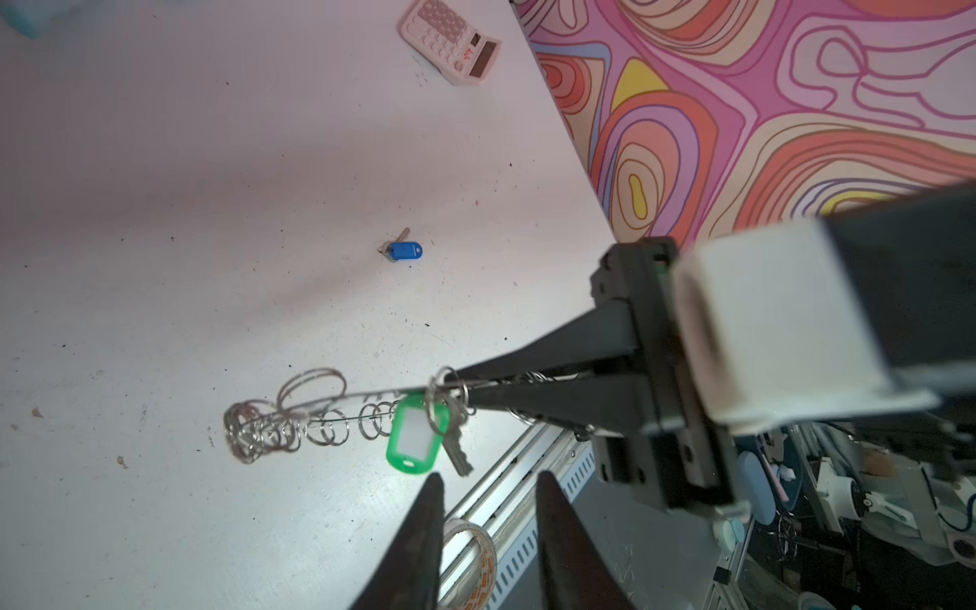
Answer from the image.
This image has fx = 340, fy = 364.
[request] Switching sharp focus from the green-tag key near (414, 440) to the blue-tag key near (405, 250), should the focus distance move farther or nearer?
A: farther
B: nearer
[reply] A
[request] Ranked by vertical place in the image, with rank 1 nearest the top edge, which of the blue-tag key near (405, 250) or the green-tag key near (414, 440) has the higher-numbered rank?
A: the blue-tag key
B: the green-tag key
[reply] B
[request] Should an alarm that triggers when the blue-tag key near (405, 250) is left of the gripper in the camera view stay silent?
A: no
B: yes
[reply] A
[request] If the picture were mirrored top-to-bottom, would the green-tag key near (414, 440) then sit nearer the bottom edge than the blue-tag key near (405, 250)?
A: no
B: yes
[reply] A
